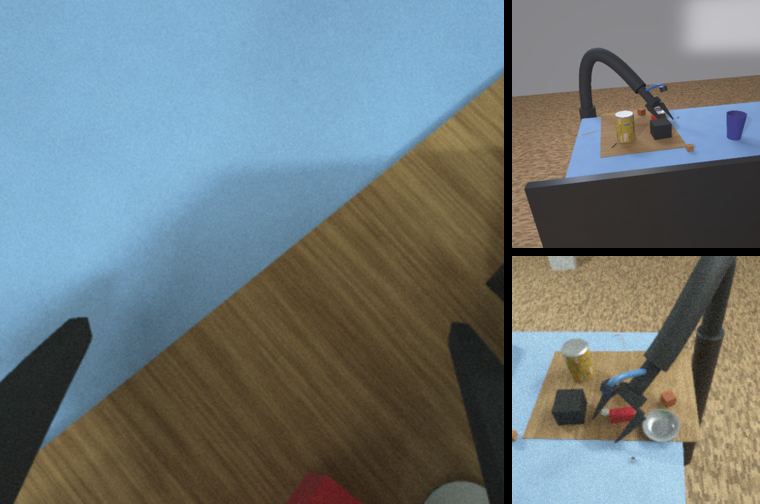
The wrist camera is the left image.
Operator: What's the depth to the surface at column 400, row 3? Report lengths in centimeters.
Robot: 18.7 cm or so.
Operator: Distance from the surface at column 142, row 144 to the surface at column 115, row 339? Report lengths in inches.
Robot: Just about 2.1 in.
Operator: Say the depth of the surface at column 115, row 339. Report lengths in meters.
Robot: That's 0.147 m.
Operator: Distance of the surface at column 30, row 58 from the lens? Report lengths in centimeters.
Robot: About 17.2 cm.
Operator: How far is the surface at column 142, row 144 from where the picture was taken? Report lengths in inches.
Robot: It's 6.5 in away.
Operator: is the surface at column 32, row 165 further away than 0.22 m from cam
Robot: no
